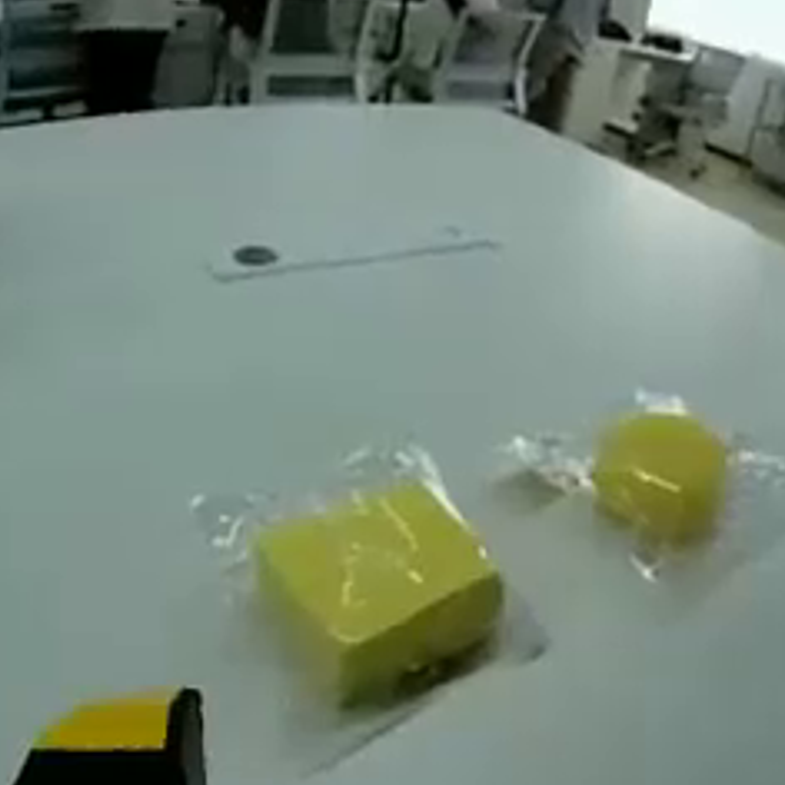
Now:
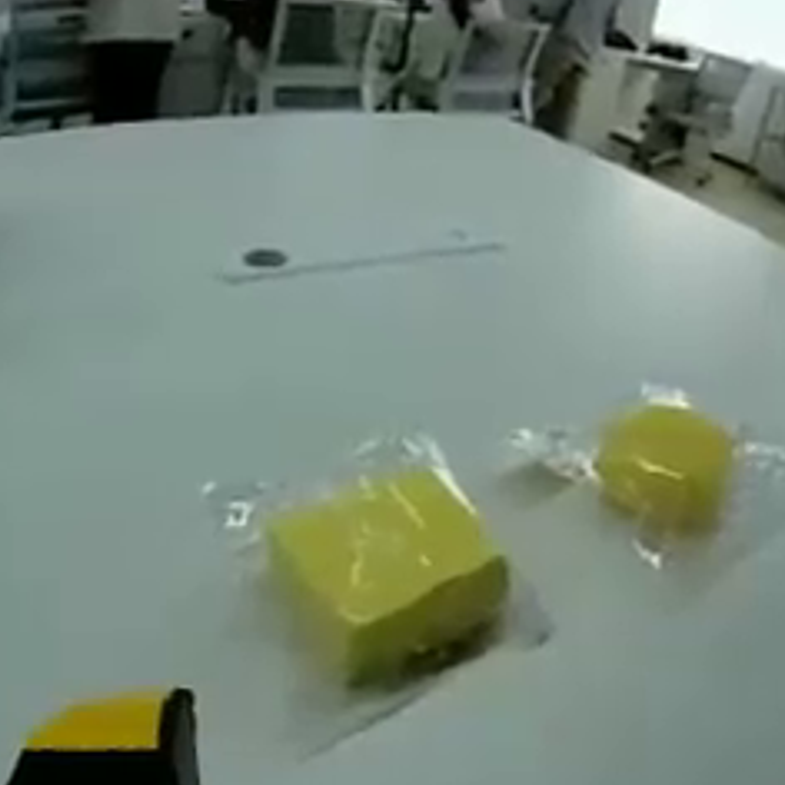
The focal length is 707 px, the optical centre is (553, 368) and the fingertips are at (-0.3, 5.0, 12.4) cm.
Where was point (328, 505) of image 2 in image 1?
[319, 519]
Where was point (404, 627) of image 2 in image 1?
[396, 645]
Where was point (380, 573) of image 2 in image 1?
[371, 591]
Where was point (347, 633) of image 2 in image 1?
[339, 653]
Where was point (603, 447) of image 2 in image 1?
[598, 456]
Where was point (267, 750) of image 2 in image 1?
[268, 767]
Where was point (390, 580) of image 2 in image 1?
[382, 598]
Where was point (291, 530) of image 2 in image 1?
[280, 547]
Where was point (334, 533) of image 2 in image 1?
[324, 550]
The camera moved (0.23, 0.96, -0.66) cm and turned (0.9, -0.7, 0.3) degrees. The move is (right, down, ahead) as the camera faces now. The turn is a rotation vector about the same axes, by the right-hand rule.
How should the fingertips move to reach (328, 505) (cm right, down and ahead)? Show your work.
Same point in image 1: (319, 519)
Lens distortion: small
Corrected for the turn = (319, 519) rotated by (-0.9, 0.7, -0.3) degrees = (329, 531)
Shift in y = 531 − 505 = 26 px
Pixels from centre = 531 − 368 = 163 px
Depth = (focal length × move down − pixels from centre × move ahead) ÷ shift = (707 × 0.96 − 163 × (-0.66)) ÷ 26 = (678.72 − (-107.58)) ÷ 26 = 786.3 ÷ 26 = 30.2 cm
Right of the camera ≈ -10.1 cm
Down from the camera ≈ 6.1 cm
From the fingertips = (right, down, depth) − fingertips = (-10.1, 6.1, 30.2) − (-0.3, 5.0, 12.4) = (-9.8, 1.1, 17.8) cm
Is that point where the fingertips would close? no
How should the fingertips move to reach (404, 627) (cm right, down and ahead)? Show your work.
Same point in image 1: (396, 645)
Lens distortion: too large to triangulate
Depth ≈ 26.2 cm
Right of the camera ≈ -5.9 cm
Down from the camera ≈ 10.2 cm
From the fingertips = (right, down, depth) − fingertips = (-5.9, 10.2, 26.2) − (-0.3, 5.0, 12.4) = (-5.6, 5.2, 13.8) cm
Is that point where the fingertips would close? no
